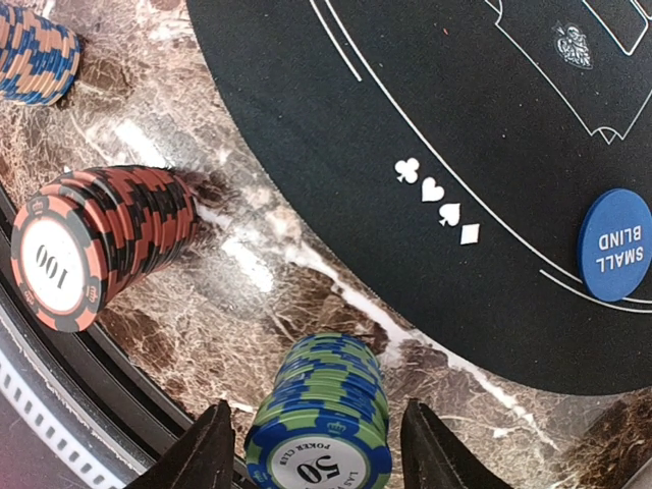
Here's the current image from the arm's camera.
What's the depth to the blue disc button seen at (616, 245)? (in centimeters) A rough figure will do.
11 centimeters
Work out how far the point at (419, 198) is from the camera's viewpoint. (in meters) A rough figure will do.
0.12 meters
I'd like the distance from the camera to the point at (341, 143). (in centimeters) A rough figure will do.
12 centimeters
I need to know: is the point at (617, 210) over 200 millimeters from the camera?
No
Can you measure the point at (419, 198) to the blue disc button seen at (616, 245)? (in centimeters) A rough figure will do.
9 centimeters
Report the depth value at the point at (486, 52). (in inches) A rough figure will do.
4 inches
